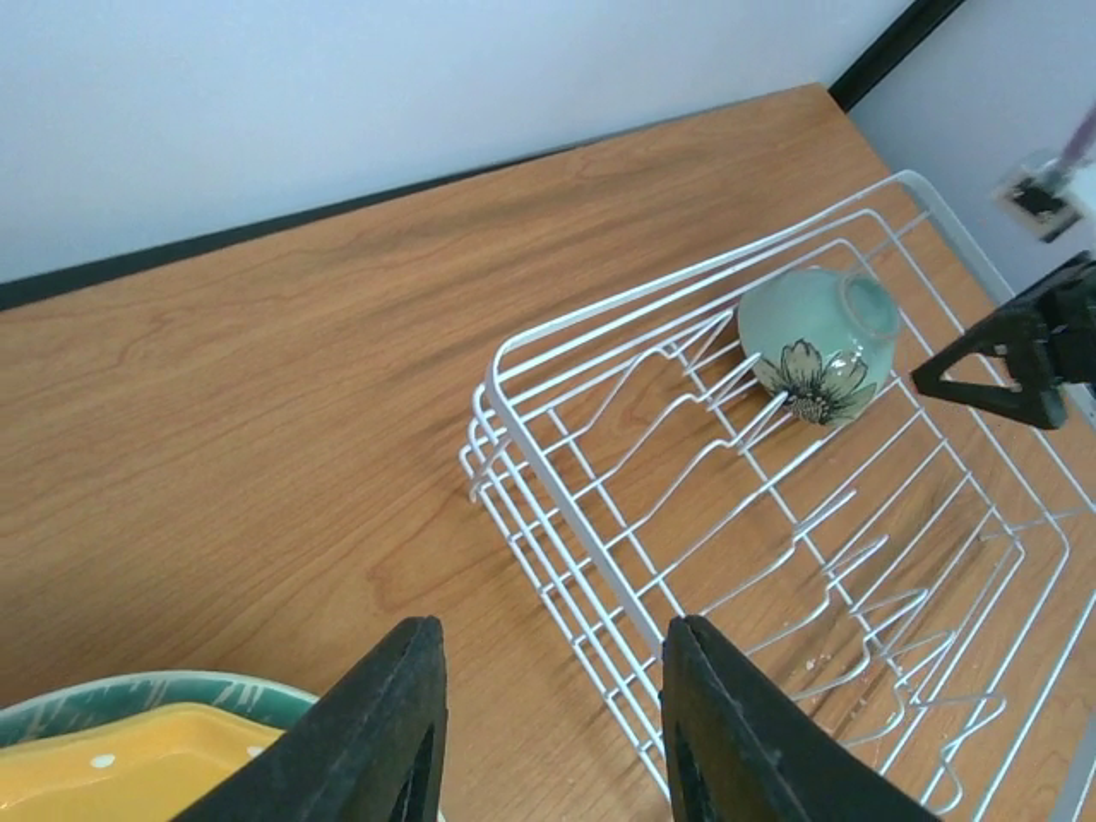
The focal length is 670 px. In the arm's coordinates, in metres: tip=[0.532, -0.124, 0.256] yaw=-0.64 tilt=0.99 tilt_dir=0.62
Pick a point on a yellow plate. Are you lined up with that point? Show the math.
Yellow plate: at (142, 766)
Where the gripper would land if it went straight down: (324, 728)
Gap right in the image ≈ -0.061 m
Gap up in the image ≈ -0.015 m
Image right, in the arm's axes = (cos(yaw), sin(yaw)) = (cos(-0.64), sin(-0.64)) = (0.802, -0.597)
Image up, in the arm's axes = (-sin(yaw), cos(yaw)) = (0.597, 0.802)
Move = gap right × image right + gap up × image up = -0.061 × (0.802, -0.597) + (-0.015) × (0.597, 0.802) = (-0.058, 0.024) m
Goal = tip + move = (0.532, -0.124) + (-0.058, 0.024) = (0.474, -0.100) m
Length of the move = √((-0.058)² + 0.024²) = 0.063 m
Lined up (within 0.02 m)? 0.063 ≥ 0.02, so no
